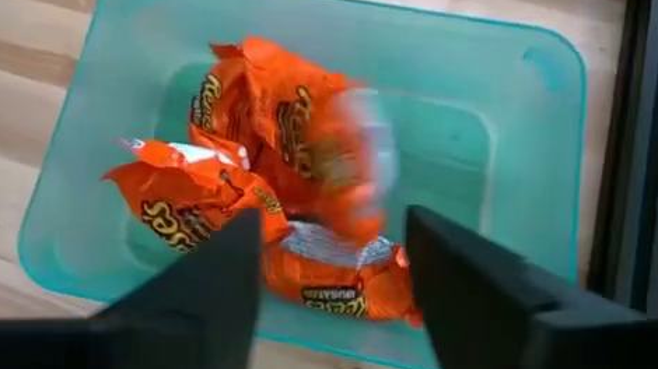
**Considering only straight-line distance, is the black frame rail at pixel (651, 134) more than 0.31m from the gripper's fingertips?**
nope

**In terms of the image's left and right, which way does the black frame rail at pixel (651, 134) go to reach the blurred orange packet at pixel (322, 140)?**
left

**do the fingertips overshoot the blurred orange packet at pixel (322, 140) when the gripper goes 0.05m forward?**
nope

